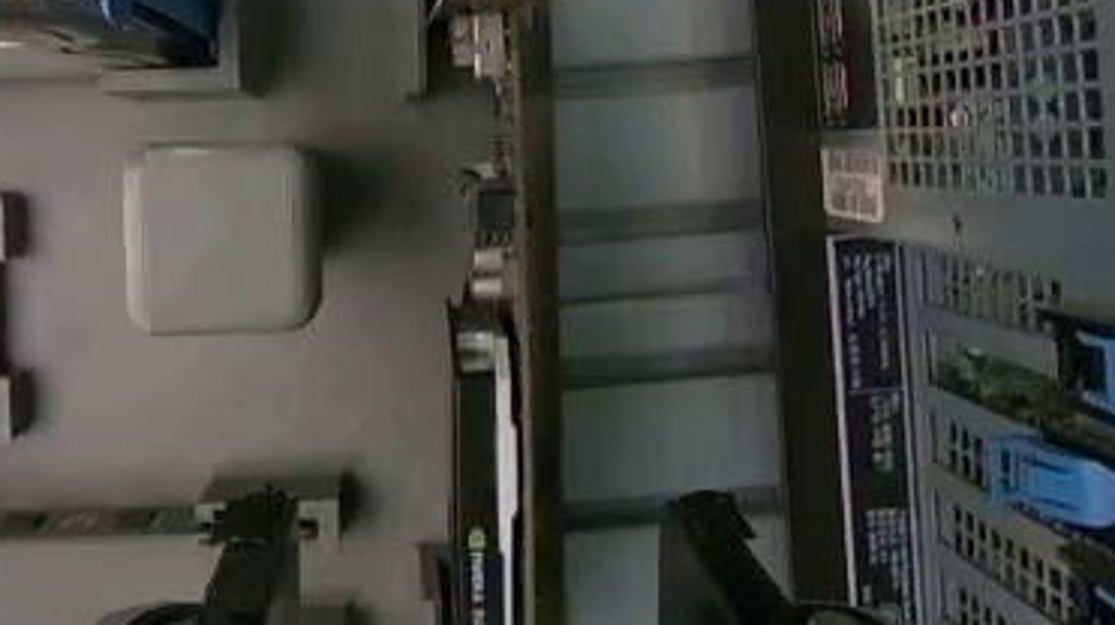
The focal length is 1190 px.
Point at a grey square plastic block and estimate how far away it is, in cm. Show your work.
Position in the image: (220, 217)
Endpoints: (127, 240), (320, 240)
Size in the image = 320 − 127 = 193 px
Physical size ≈ 2.9 cm
Depth = focal length × physical size / size in the image = 1190 × 2.9 / 193 = 17.9 cm
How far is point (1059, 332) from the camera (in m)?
0.198
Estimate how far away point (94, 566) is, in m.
0.317
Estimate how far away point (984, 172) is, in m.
0.224
